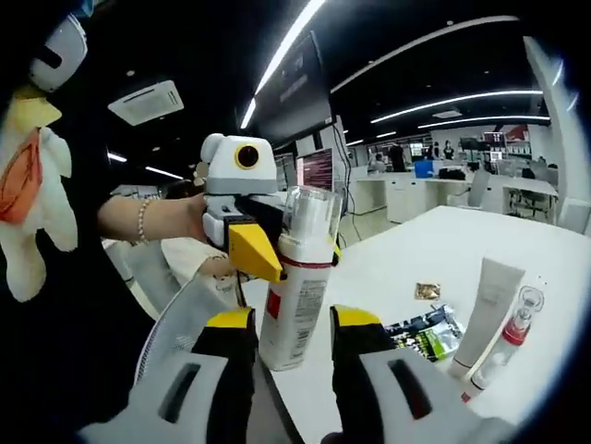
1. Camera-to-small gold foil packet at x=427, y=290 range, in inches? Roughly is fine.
14 inches.
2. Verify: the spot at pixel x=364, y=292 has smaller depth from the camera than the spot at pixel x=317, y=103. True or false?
True.
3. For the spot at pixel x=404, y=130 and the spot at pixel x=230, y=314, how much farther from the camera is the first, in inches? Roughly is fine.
180 inches.
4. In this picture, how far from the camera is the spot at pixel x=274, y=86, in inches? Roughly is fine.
28 inches.
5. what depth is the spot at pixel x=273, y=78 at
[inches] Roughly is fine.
28 inches.
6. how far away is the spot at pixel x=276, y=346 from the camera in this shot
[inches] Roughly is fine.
4 inches.
